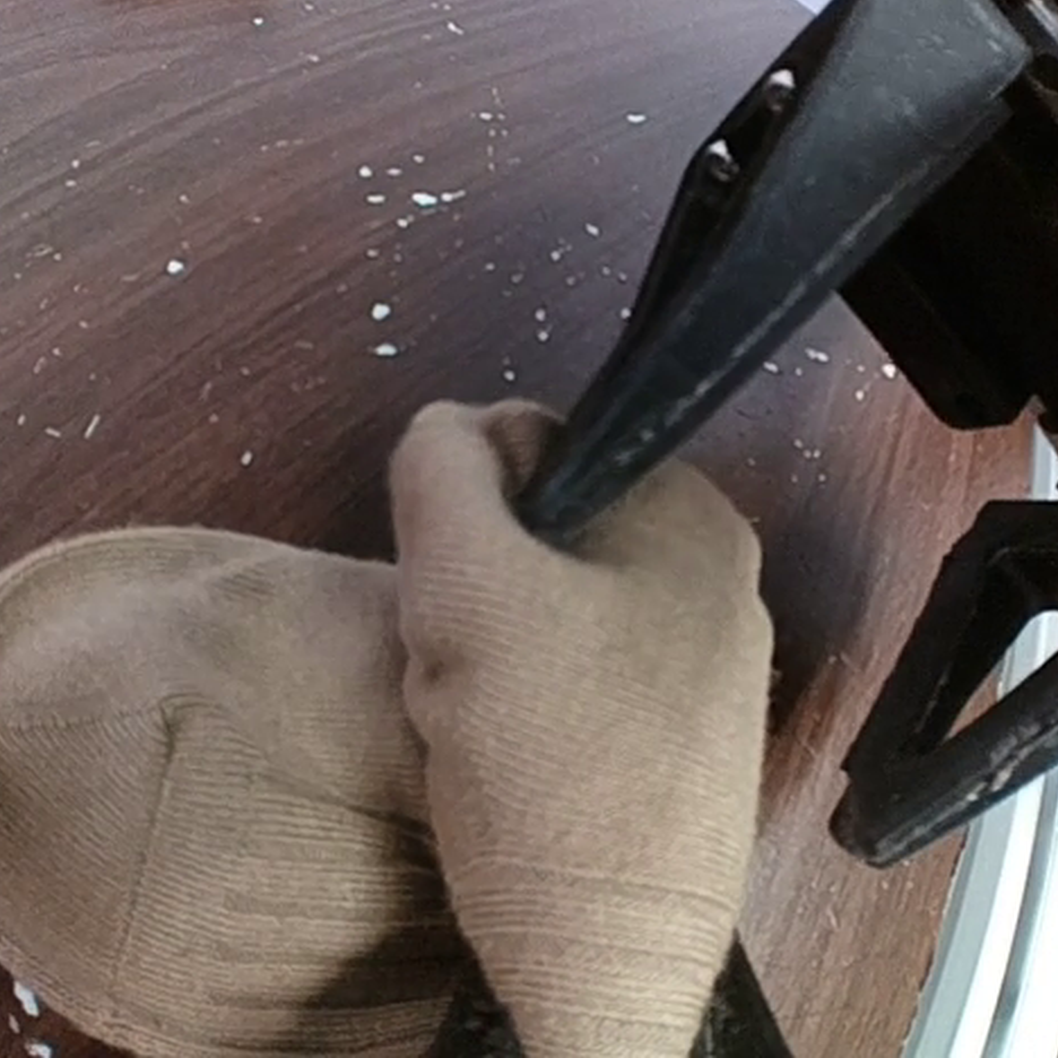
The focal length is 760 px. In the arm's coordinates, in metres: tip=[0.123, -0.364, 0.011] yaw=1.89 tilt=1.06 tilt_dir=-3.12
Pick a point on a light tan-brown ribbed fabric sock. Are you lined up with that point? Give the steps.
Light tan-brown ribbed fabric sock: pixel (588, 686)
Spot straight below the gripper: (608, 927)
Offset right in the image ≈ -0.018 m
Offset up in the image ≈ 0.021 m
Image right, in the arm's axes = (cos(yaw), sin(yaw)) = (cos(1.89), sin(1.89)) = (-0.314, 0.949)
Image up, in the arm's axes = (-sin(yaw), cos(yaw)) = (-0.949, -0.314)
Move = offset right × image right + offset up × image up = -0.018 × (-0.314, 0.949) + 0.021 × (-0.949, -0.314) = (-0.014, -0.024) m
Goal = tip + move = (0.123, -0.364) + (-0.014, -0.024) = (0.109, -0.388) m
Distance to move = √((-0.014)² + (-0.024)²) = 0.028 m
Lined up (within 0.02 m)? 0.028 ≥ 0.02, so no
